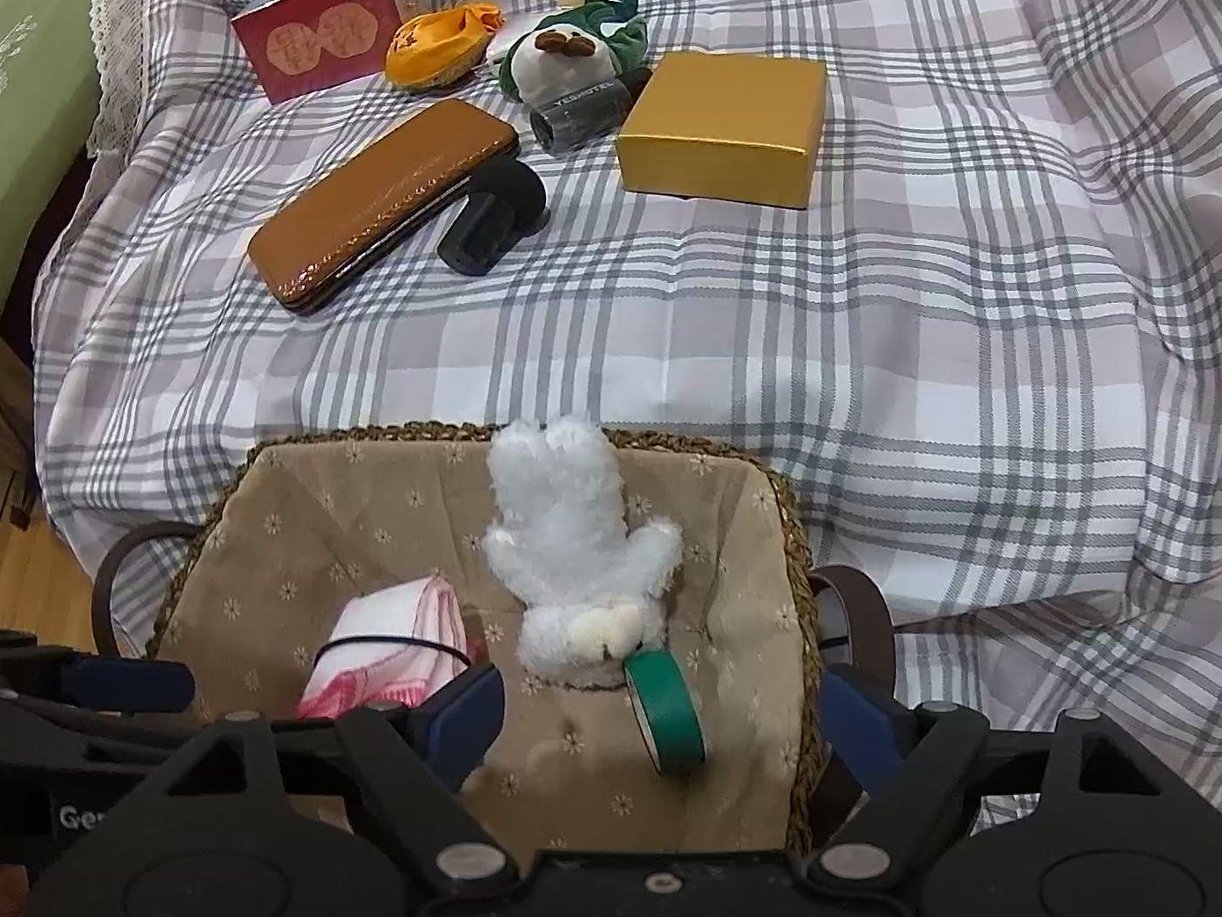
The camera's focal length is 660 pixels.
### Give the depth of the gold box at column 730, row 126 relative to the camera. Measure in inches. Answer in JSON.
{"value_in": 9.8}

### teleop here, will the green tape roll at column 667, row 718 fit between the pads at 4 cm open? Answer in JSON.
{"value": true}

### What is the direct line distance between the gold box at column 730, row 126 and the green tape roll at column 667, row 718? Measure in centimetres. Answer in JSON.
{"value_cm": 24.1}

